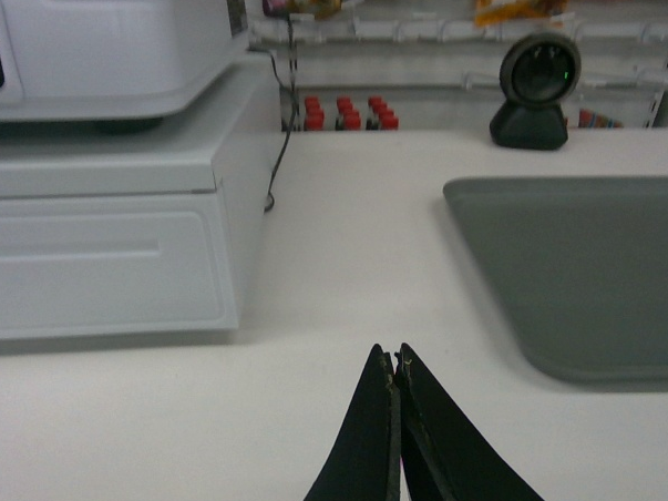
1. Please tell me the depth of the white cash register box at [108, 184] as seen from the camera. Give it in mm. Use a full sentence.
The white cash register box at [108, 184] lies at roughly 199 millimetres from the camera.
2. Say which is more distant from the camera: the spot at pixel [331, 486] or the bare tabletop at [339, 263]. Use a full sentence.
Comparing the spot at pixel [331, 486] with the bare tabletop at [339, 263], the object at greater depth is the bare tabletop at [339, 263].
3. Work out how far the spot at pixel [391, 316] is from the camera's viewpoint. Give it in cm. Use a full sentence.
From where the picture was taken, the spot at pixel [391, 316] is about 28.0 centimetres away.
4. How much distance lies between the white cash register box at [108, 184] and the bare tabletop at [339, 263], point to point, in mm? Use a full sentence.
Measured in 3D, the distance from the white cash register box at [108, 184] to the bare tabletop at [339, 263] is 177 millimetres.
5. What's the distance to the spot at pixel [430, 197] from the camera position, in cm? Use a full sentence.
The spot at pixel [430, 197] sits 44.3 centimetres from the camera.
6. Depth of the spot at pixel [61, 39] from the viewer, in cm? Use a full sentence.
Looking through the camera, the spot at pixel [61, 39] is about 18.0 centimetres away.
